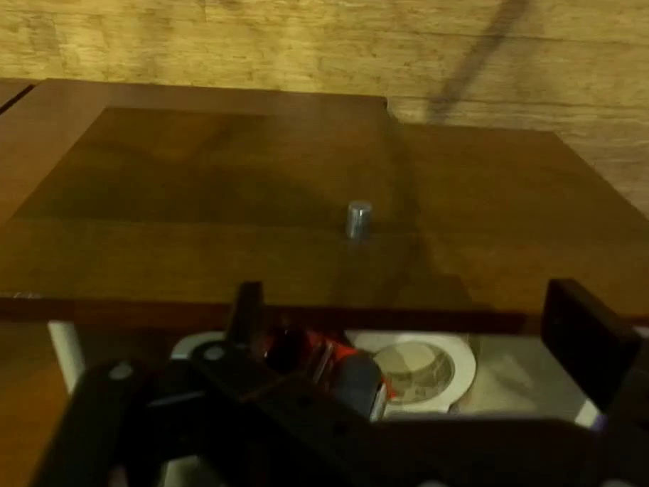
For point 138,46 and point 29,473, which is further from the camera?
point 138,46

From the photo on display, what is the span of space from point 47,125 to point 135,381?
3.098 ft

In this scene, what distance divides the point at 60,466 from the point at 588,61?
135.7 cm

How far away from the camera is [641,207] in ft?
4.785

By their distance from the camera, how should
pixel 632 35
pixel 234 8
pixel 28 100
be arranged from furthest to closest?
pixel 632 35 > pixel 234 8 > pixel 28 100

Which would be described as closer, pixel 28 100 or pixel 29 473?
pixel 29 473

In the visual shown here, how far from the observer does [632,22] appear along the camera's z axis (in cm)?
115.3

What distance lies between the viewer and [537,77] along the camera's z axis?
1210 mm

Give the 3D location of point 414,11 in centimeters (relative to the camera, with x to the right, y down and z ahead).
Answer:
(18.9, -48.9, 110.5)

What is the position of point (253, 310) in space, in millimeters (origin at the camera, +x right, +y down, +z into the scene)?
(-19, 18, 139)

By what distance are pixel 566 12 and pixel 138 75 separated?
93.2 centimetres

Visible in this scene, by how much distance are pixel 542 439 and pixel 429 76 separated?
1.189m

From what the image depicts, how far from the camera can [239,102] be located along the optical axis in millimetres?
1096

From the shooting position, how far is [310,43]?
1.126 meters

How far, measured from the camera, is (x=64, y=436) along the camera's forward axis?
0.089 metres

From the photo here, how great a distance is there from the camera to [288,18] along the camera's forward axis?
1094 mm

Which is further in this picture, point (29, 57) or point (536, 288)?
point (29, 57)

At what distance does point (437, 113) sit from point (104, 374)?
122.6cm

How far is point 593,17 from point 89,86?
1088 millimetres

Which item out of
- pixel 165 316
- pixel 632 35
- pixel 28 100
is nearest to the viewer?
pixel 165 316

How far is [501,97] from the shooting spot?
4.047 feet

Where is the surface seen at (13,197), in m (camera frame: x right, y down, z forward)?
(-0.419, -0.061, 0.688)

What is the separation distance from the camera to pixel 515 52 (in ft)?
3.846
